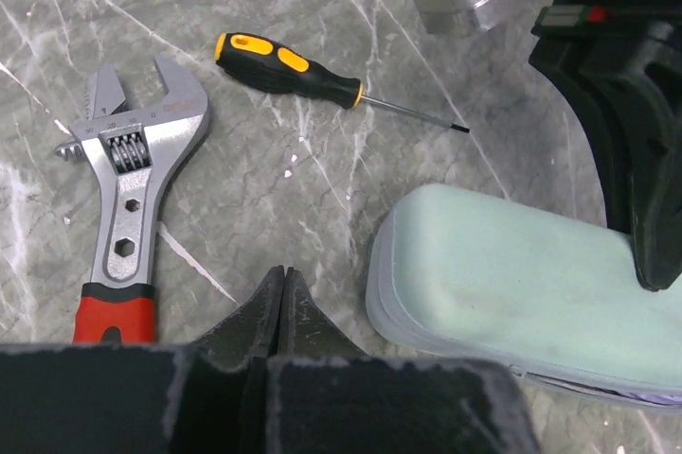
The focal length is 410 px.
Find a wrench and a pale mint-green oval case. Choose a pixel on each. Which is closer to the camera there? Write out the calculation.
Wrench: pixel (135, 144), depth ≈ 19.7 cm
Pale mint-green oval case: pixel (501, 284), depth ≈ 16.6 cm
Comparison: 16.6 < 19.7
Closer: pale mint-green oval case
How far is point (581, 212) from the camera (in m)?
0.260
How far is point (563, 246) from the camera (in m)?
0.180
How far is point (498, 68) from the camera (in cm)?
28.9
